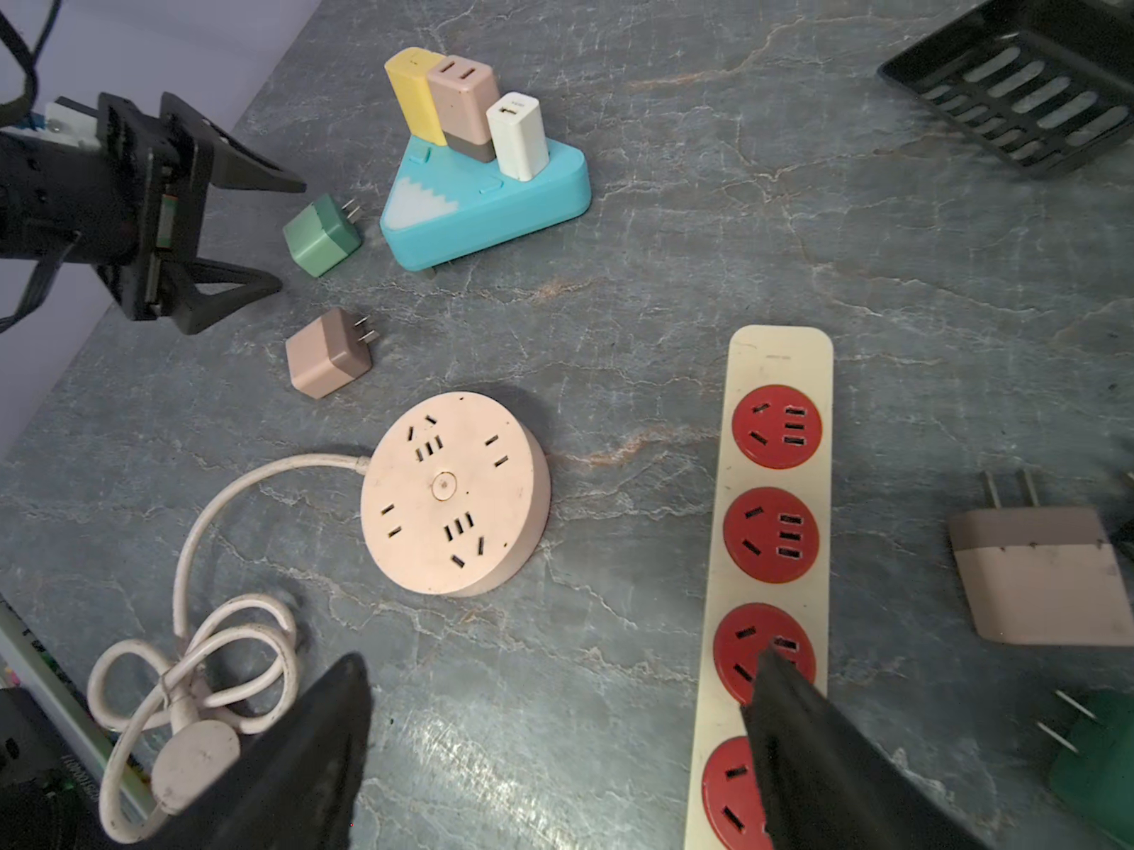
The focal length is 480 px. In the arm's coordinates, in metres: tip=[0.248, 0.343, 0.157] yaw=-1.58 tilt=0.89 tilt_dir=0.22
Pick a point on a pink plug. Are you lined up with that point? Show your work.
Pink plug: at (461, 103)
Where the gripper would land, going straight down: (639, 655)
Offset right in the picture ≈ -0.077 m
Offset up in the picture ≈ 0.274 m
Picture right, in the arm's axes = (cos(yaw), sin(yaw)) = (cos(-1.58), sin(-1.58)) = (-0.009, -1.000)
Picture up, in the arm's axes = (-sin(yaw), cos(yaw)) = (1.000, -0.009)
Move = offset right * picture right + offset up * picture up = -0.077 * (-0.009, -1.000) + 0.274 * (1.000, -0.009) = (0.275, 0.075) m
Goal = tip + move = (0.248, 0.343) + (0.275, 0.075) = (0.523, 0.418) m
Length of the move = sqrt(0.275^2 + 0.075^2) = 0.285 m
Lined up (within 0.02 m)? 0.285 >= 0.02, so no
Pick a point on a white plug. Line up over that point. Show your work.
White plug: at (519, 137)
Where the gripper would land, going straight down: (639, 655)
Offset right in the picture ≈ -0.044 m
Offset up in the picture ≈ 0.251 m
Picture right, in the arm's axes = (cos(yaw), sin(yaw)) = (cos(-1.58), sin(-1.58)) = (-0.009, -1.000)
Picture up, in the arm's axes = (-sin(yaw), cos(yaw)) = (1.000, -0.009)
Move = offset right * picture right + offset up * picture up = -0.044 * (-0.009, -1.000) + 0.251 * (1.000, -0.009) = (0.251, 0.042) m
Goal = tip + move = (0.248, 0.343) + (0.251, 0.042) = (0.499, 0.385) m
Length of the move = sqrt(0.251^2 + 0.042^2) = 0.254 m
Lined up before moving (within 0.02 m)? 0.254 >= 0.02, so no
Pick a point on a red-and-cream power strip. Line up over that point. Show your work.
Red-and-cream power strip: at (777, 353)
Where the gripper would land, going straight down: (639, 655)
Offset right in the picture ≈ 0.076 m
Offset up in the picture ≈ 0.123 m
Picture right, in the arm's axes = (cos(yaw), sin(yaw)) = (cos(-1.58), sin(-1.58)) = (-0.009, -1.000)
Picture up, in the arm's axes = (-sin(yaw), cos(yaw)) = (1.000, -0.009)
Move = offset right * picture right + offset up * picture up = 0.076 * (-0.009, -1.000) + 0.123 * (1.000, -0.009) = (0.122, -0.077) m
Goal = tip + move = (0.248, 0.343) + (0.122, -0.077) = (0.370, 0.266) m
Length of the move = sqrt(0.122^2 + (-0.077)^2) = 0.144 m
Lined up before moving (within 0.02 m)? 0.144 >= 0.02, so no
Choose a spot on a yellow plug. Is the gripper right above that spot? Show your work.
Yellow plug: at (412, 96)
Where the gripper would land, going straight down: (639, 655)
Offset right in the picture ≈ -0.115 m
Offset up in the picture ≈ 0.300 m
Picture right, in the arm's axes = (cos(yaw), sin(yaw)) = (cos(-1.58), sin(-1.58)) = (-0.009, -1.000)
Picture up, in the arm's axes = (-sin(yaw), cos(yaw)) = (1.000, -0.009)
Move = offset right * picture right + offset up * picture up = -0.115 * (-0.009, -1.000) + 0.300 * (1.000, -0.009) = (0.301, 0.112) m
Goal = tip + move = (0.248, 0.343) + (0.301, 0.112) = (0.549, 0.455) m
Length of the move = sqrt(0.301^2 + 0.112^2) = 0.321 m
Lined up (within 0.02 m)? 0.321 >= 0.02, so no
